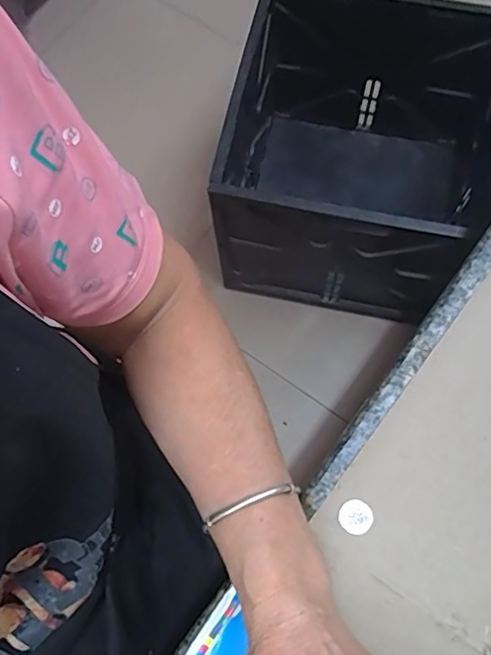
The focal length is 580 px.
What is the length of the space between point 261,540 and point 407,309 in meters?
0.866

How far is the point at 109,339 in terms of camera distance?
0.357 metres

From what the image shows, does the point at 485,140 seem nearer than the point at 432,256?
No

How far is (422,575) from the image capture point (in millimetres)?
331

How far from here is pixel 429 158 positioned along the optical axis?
1.197 metres

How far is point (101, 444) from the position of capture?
30.9 cm

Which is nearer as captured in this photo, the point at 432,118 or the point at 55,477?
the point at 55,477

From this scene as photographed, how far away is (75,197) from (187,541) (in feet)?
1.027

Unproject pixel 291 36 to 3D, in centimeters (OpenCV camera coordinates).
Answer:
(8.1, -50.9, 108.2)

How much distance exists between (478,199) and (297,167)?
1.208 feet

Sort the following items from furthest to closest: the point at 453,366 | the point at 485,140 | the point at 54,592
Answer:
1. the point at 485,140
2. the point at 453,366
3. the point at 54,592

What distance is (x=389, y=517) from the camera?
34.6cm

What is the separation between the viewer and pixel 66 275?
0.279 m

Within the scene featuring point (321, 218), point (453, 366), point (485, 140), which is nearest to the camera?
point (453, 366)

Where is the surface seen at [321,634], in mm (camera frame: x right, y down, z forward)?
(38, 153, 275)

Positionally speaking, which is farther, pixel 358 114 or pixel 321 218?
pixel 358 114

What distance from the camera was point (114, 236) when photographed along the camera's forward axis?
294 mm

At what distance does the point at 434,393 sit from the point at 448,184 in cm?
86.5

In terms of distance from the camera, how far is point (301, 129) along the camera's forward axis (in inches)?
50.08

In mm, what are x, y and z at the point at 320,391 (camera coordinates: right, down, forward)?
(144, 124, 1097)

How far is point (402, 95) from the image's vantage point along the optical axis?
114.5 cm

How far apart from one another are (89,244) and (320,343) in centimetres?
88.2

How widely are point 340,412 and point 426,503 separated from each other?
2.408 ft
